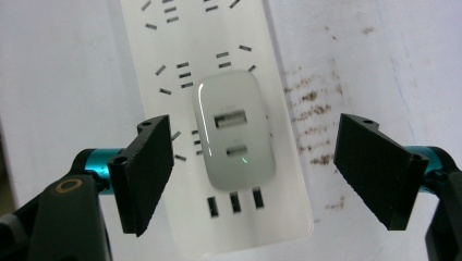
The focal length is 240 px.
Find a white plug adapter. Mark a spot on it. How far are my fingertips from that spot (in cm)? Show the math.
Where the fingertips would meet: pixel (249, 144), depth ≈ 11.2 cm
White plug adapter: pixel (231, 119), depth ≈ 14.2 cm
Forward = object depth - fingertip depth = 14.2 - 11.2 = 3.0 cm
Right of the fingertips ≈ -0.8 cm
Down from the fingertips ≈ -1.3 cm
Straight-line distance = √(forward² + right² + down²) = √(3.0² + (-0.8)² + (-1.3)²) = 3.4 cm
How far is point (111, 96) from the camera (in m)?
0.179
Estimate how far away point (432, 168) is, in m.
0.072
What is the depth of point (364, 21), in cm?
16.4
